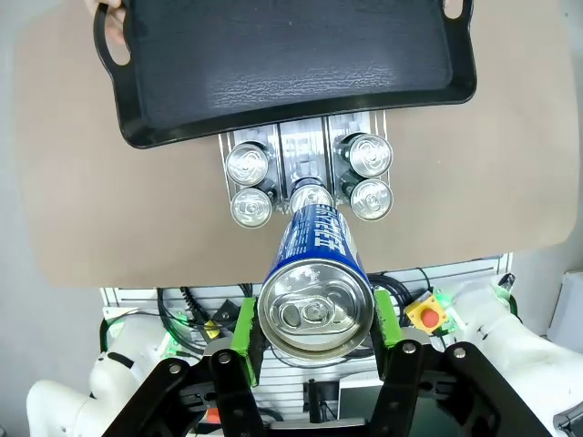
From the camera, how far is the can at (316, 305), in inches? I'd say 5.2 in.
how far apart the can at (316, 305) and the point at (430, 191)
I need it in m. About 0.458 m, straight-line.
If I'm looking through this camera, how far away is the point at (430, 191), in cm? 52.1 cm from the camera.
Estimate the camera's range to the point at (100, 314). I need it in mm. It's 1602 mm away.
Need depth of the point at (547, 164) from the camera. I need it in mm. The camera is 501 mm from the point at (547, 164).
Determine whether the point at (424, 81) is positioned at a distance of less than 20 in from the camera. Yes.
